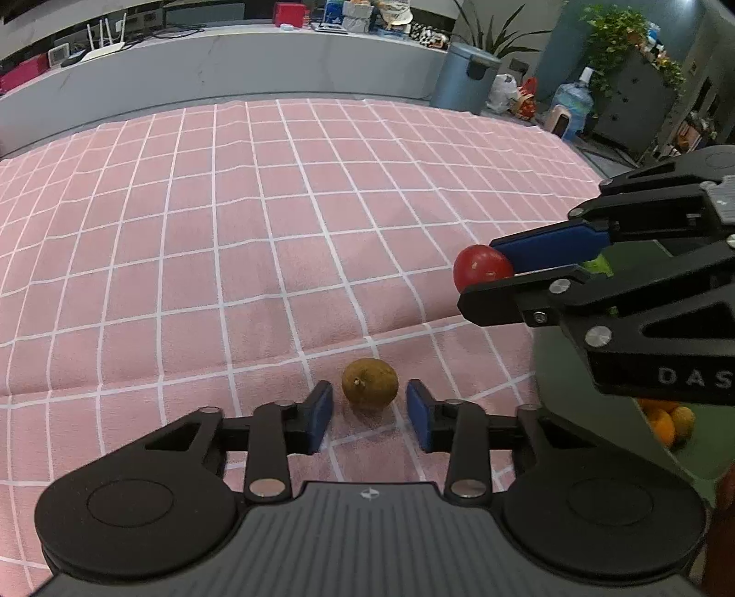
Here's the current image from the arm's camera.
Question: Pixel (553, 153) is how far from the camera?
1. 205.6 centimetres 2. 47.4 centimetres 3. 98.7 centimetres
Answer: 2. 47.4 centimetres

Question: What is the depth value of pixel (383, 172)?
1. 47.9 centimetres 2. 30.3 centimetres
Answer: 2. 30.3 centimetres

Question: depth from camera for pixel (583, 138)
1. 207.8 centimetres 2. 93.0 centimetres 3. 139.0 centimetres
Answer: 1. 207.8 centimetres

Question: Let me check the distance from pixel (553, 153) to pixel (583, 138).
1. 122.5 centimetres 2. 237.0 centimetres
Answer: 2. 237.0 centimetres

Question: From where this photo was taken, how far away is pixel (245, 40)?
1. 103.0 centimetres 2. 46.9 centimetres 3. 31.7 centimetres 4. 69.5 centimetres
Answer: 1. 103.0 centimetres

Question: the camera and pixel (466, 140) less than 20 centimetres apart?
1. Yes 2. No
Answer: 2. No

